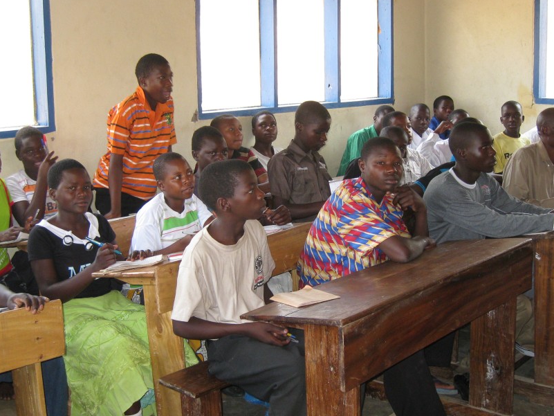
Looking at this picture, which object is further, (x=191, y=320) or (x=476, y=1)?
(x=476, y=1)

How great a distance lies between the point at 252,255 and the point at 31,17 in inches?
137

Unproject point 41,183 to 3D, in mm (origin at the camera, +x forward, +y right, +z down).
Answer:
(4507, -1441, -152)

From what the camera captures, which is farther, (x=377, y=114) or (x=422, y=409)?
(x=377, y=114)

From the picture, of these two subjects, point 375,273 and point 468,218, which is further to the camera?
point 468,218

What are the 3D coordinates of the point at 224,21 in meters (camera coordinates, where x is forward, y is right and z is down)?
(7.19, -0.51, -1.81)

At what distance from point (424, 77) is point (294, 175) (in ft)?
18.7

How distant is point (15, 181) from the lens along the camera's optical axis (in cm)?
469

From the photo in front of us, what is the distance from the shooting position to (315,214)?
4.43 meters

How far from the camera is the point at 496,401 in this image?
3.41 meters

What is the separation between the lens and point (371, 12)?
8974 mm

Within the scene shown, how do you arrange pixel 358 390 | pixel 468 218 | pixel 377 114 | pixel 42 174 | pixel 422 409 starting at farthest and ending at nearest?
pixel 377 114
pixel 42 174
pixel 468 218
pixel 422 409
pixel 358 390

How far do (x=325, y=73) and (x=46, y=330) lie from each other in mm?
6231

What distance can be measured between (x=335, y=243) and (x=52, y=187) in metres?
1.36

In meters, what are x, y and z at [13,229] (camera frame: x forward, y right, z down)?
(3.86, -1.39, 0.11)

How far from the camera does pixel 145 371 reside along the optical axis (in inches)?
126

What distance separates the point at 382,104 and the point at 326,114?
441 cm

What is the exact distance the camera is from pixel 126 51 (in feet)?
20.1

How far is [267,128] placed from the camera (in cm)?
657

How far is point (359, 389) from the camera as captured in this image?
98.7 inches

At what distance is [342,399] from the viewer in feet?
7.82

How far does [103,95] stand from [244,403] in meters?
3.13

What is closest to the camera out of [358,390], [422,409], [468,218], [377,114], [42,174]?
[358,390]
